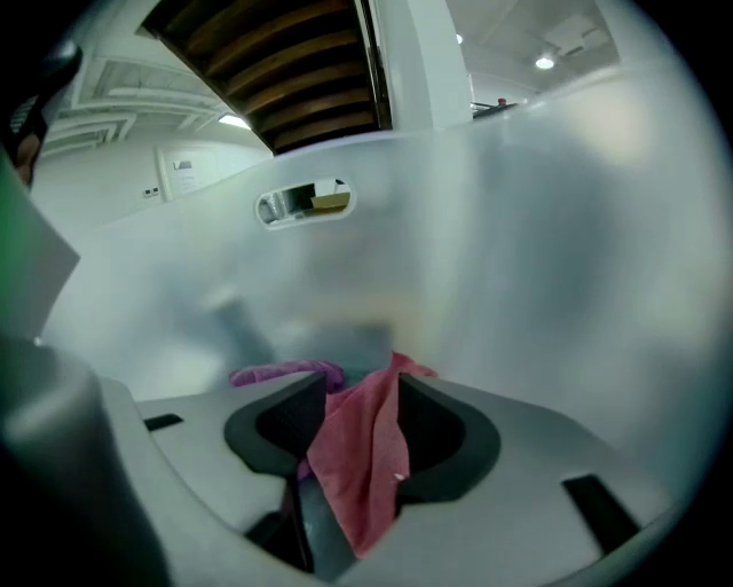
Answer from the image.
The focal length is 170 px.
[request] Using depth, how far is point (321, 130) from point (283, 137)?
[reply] 0.5 metres
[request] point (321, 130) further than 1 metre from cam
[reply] yes
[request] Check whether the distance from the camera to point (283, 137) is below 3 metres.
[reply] yes
